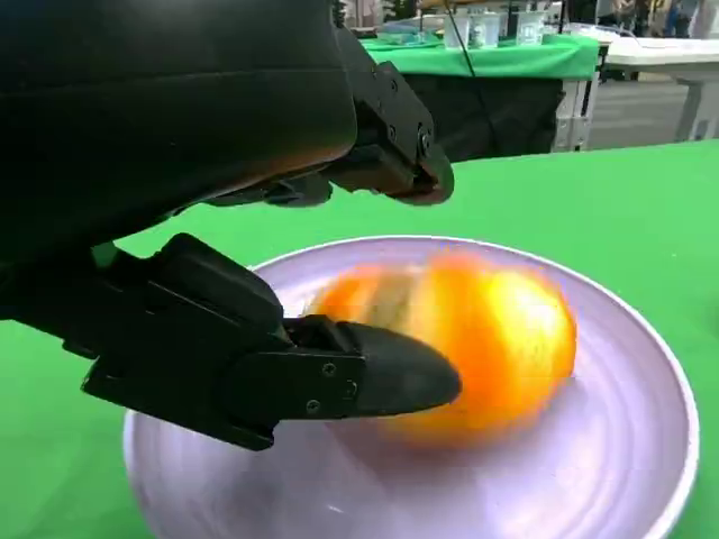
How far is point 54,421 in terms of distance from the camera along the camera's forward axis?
18.0 centimetres

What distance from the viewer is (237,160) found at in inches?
2.71

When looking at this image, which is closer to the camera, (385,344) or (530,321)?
(385,344)

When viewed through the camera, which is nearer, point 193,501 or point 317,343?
point 317,343

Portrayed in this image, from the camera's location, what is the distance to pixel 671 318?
0.699 feet

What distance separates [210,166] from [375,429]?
12.6cm

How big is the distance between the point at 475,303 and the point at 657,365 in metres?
0.072

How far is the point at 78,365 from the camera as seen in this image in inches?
8.32

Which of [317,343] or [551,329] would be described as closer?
[317,343]

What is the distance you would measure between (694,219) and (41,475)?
1.308ft

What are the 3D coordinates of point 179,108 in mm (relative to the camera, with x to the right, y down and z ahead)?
(-26, -23, 62)

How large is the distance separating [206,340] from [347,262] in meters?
0.162

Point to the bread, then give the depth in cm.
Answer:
[494, 326], 14.0 cm

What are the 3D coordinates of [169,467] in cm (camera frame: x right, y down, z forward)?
(-6.4, 6.4, 14.2)

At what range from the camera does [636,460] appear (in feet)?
0.446

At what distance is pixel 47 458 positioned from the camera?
16.4cm

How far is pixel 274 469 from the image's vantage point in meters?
0.150

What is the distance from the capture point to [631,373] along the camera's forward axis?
0.538ft

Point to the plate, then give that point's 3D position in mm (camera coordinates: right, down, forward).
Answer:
(630, 450), at (85, 58, 140)
